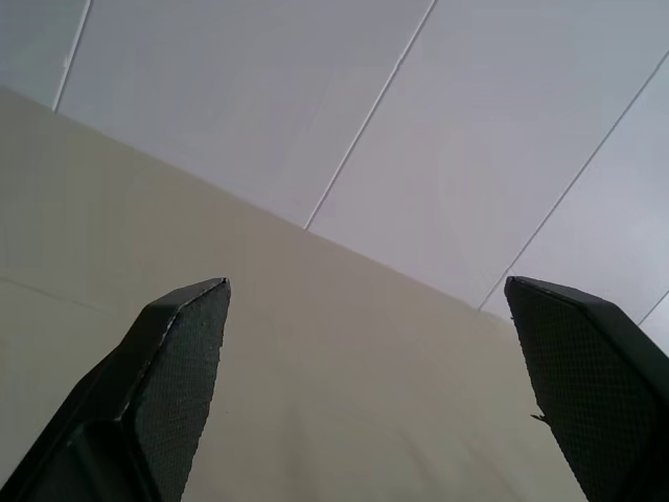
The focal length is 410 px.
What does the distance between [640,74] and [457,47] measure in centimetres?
32.9

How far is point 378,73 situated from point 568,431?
0.58m

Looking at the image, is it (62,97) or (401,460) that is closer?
(401,460)

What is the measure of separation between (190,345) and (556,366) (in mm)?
72

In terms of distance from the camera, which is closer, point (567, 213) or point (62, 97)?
point (62, 97)

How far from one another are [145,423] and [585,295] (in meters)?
0.08

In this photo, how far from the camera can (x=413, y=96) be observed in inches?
23.96

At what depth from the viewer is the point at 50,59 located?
0.52 m

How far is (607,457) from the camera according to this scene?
0.07 metres

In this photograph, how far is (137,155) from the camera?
564 mm

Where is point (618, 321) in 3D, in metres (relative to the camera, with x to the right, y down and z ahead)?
(0.048, 0.012, 0.070)

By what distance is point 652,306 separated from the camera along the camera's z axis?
90.9 cm

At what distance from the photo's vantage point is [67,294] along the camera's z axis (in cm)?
25.7

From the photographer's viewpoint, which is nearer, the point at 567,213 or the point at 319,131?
the point at 319,131

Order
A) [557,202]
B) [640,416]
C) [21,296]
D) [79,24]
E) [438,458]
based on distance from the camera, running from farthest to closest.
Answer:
1. [557,202]
2. [79,24]
3. [438,458]
4. [21,296]
5. [640,416]

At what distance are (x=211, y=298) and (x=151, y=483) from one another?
39 mm

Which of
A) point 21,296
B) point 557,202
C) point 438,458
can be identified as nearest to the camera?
point 21,296

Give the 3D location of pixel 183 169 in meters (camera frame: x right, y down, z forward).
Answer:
(-0.224, -0.119, 0.597)

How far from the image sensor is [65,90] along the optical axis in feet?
1.75

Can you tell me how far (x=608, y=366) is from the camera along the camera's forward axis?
0.07 meters

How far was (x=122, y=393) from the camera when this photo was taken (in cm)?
5.9

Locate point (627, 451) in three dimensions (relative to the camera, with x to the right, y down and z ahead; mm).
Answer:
(45, 31, 63)
